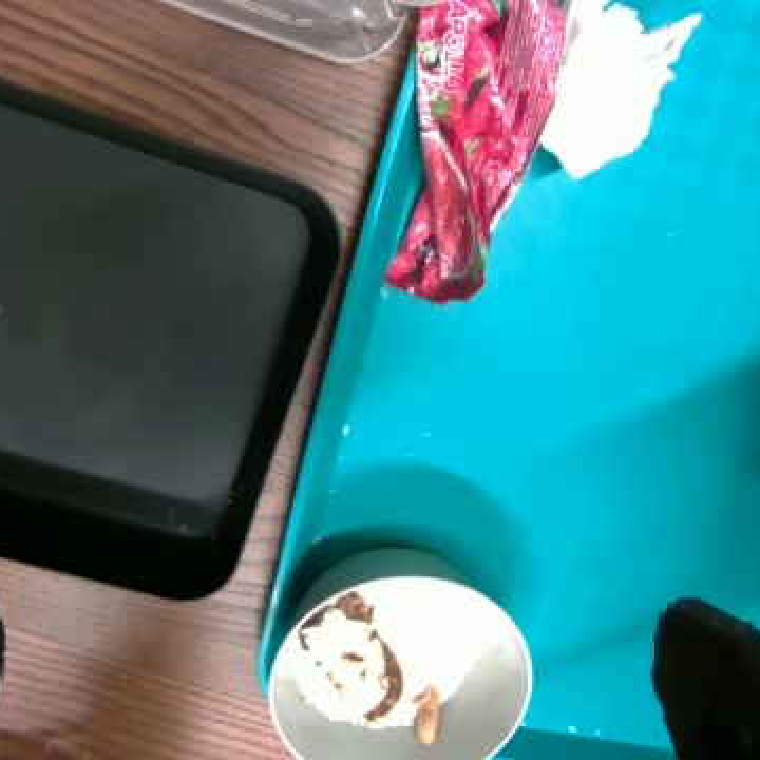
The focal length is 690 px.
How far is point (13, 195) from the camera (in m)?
0.28
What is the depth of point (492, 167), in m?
0.27
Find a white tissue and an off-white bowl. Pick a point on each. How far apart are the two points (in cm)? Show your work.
White tissue: at (621, 55), depth ≈ 25.1 cm
Off-white bowl: at (387, 571), depth ≈ 31.5 cm
Offset in the image plane ≈ 22.2 cm
Depth offset = 31.5 - 25.1 = 6.4 cm
Total distance = √(offset in the image plane² + depth offset²) = √(22.2² + 6.4²) = 23.1 cm
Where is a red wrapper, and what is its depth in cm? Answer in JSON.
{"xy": [490, 41], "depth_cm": 25.4}
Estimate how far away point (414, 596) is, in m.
0.34
